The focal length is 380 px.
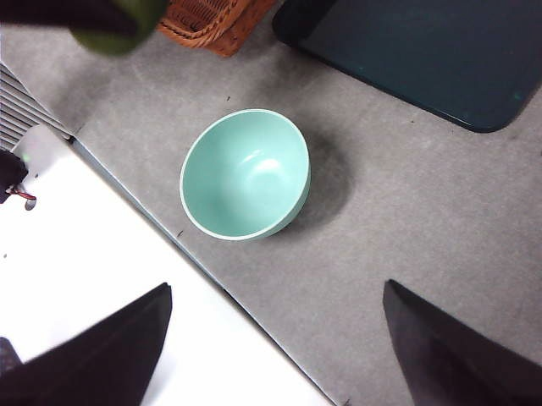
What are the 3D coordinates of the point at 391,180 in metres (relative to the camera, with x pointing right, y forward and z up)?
(0.100, 0.335, 0.019)

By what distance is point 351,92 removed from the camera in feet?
1.236

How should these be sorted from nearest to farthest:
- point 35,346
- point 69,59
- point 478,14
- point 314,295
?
point 314,295
point 478,14
point 35,346
point 69,59

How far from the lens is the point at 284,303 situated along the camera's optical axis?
1.098ft

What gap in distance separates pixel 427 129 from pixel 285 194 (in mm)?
139

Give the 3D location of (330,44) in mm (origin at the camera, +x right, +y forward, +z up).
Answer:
(55, 397, 164)

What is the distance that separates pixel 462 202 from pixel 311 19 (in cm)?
25.3

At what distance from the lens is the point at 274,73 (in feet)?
1.364

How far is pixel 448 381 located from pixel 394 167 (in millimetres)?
271

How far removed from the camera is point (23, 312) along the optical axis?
0.429 meters

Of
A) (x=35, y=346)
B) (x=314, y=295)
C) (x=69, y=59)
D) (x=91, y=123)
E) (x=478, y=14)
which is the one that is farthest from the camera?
(x=69, y=59)

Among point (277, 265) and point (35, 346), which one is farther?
point (35, 346)

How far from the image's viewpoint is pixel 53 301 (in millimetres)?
419

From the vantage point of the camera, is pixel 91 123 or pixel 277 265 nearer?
pixel 277 265

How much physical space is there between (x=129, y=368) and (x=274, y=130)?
10.98 inches

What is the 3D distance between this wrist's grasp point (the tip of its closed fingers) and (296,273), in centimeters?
21.9

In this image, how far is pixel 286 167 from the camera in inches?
14.48

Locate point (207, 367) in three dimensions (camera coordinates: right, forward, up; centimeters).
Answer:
(-6.2, 33.8, -14.6)

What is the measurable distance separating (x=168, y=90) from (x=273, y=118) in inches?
7.52

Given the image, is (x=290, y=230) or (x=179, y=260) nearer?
(x=290, y=230)

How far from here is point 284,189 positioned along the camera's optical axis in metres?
0.365

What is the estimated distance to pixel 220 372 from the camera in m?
0.333

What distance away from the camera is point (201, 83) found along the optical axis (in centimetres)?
44.8

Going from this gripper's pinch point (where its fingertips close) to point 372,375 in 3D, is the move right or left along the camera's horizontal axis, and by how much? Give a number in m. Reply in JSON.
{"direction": "right", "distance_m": 0.071}

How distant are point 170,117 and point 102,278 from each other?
19.5 cm

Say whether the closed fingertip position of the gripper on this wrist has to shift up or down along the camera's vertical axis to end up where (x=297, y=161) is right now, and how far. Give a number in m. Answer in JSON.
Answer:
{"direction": "up", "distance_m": 0.067}

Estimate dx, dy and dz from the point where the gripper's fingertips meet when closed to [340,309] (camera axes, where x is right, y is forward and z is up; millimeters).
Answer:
(51, 194, -60)
